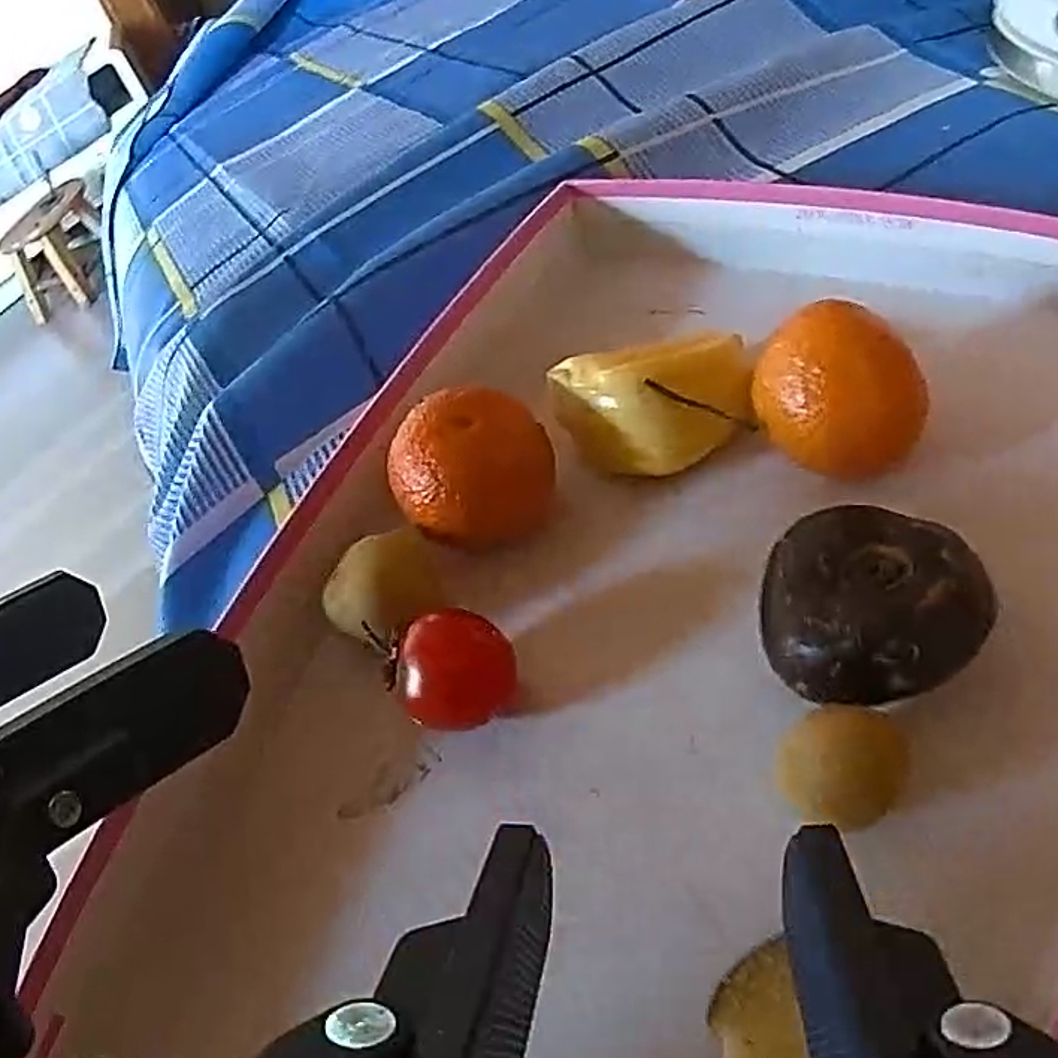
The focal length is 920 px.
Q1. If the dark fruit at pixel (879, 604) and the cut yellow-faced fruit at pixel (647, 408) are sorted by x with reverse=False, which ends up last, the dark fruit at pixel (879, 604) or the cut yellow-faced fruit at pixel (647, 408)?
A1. the dark fruit

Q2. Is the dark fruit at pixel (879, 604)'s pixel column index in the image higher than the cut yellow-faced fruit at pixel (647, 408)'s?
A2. yes

